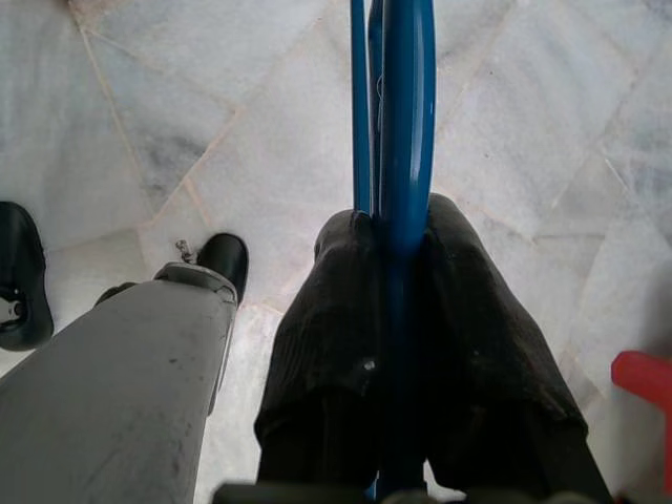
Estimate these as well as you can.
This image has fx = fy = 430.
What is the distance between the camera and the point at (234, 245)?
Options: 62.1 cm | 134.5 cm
62.1 cm
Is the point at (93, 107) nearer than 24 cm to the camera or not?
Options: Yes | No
No
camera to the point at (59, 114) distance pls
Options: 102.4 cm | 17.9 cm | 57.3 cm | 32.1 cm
57.3 cm
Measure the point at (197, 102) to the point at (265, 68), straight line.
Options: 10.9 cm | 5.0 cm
10.9 cm
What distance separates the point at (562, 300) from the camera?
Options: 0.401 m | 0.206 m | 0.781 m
0.781 m
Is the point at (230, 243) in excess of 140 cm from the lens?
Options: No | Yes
No
